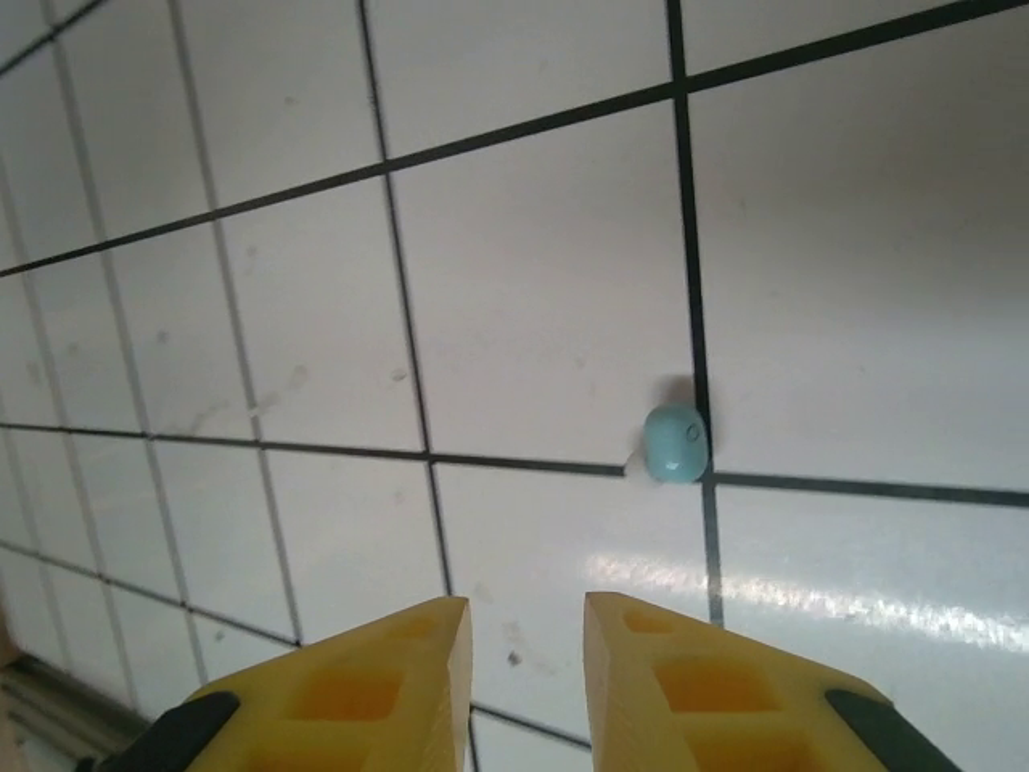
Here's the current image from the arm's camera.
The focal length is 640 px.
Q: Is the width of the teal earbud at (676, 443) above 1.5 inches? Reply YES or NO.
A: NO.
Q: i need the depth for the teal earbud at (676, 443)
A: 0.163 meters.
